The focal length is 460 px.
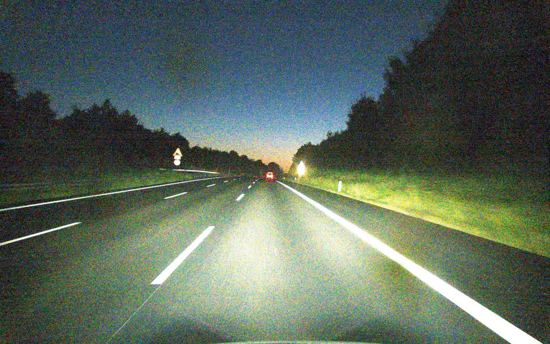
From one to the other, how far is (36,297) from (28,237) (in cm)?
532

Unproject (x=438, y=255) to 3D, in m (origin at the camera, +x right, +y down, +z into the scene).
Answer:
(2.93, 1.52, 8.52)

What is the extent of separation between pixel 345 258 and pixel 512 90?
1794 centimetres

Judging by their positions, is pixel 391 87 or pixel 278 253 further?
pixel 391 87

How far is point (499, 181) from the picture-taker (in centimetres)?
1754

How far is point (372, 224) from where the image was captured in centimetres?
1375

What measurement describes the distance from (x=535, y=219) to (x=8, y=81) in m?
65.0

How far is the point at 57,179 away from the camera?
81.4ft

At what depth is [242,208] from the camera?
18677 mm

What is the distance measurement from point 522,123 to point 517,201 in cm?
444

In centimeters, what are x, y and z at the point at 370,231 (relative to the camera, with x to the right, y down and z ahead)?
(234, 154, 1193)

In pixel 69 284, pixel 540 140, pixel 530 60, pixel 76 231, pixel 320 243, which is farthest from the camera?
pixel 530 60

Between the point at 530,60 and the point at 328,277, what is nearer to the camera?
the point at 328,277

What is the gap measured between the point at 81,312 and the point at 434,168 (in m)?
22.9

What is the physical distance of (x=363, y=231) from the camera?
39.2ft

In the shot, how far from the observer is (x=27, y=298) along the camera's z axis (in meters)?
5.54

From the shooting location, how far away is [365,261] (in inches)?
316

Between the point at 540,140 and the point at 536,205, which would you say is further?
the point at 540,140

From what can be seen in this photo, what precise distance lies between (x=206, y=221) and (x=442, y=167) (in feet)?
49.4

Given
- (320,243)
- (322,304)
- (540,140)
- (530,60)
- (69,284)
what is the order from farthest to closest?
(530,60) > (540,140) > (320,243) > (69,284) > (322,304)

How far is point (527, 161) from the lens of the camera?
625 inches

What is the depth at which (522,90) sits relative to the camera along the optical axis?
69.5 feet

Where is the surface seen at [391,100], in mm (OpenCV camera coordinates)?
(9153, -5358, 37962)
